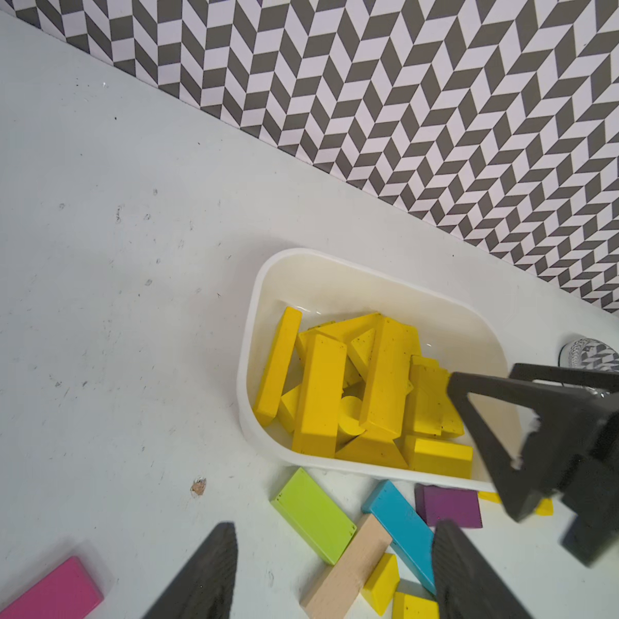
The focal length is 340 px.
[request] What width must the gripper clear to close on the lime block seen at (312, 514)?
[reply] Roughly 0.033 m
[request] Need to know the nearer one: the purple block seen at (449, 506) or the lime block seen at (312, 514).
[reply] The lime block
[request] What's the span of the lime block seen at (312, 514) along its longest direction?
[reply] Roughly 0.062 m
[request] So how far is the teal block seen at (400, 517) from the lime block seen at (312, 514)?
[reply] Roughly 0.076 m
